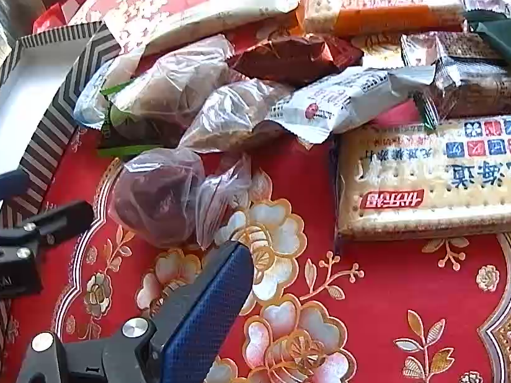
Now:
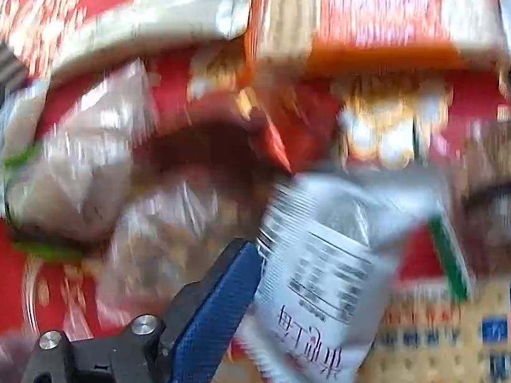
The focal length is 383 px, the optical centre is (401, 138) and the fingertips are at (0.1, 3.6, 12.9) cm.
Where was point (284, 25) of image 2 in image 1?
[322, 2]
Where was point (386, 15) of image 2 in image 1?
out of view
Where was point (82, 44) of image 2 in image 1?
[173, 24]
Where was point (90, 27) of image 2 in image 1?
[177, 16]
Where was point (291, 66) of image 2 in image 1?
[326, 24]
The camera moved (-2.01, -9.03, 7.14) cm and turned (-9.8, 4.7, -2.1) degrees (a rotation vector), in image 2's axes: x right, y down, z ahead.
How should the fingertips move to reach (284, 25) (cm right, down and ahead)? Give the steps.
In image 1: (322, 2)
Lens distortion: too large to triangulate
Depth ≈ 15.7 cm
Right of the camera ≈ -5.1 cm
Down from the camera ≈ -5.0 cm
From the fingertips = (right, down, depth) - fingertips = (-5.1, -5.0, 15.7) - (0.1, 3.6, 12.9) = (-5.2, -8.6, 2.8) cm
Between the fingers? no
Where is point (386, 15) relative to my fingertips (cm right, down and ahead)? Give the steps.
In image 1: out of view, so can't triangulate
Depth ≈ 15.9 cm
Right of the camera ≈ -0.6 cm
Down from the camera ≈ -5.3 cm
From the fingertips = (right, down, depth) - fingertips = (-0.6, -5.3, 15.9) - (0.1, 3.6, 12.9) = (-0.7, -8.9, 3.0) cm
Between the fingers? no
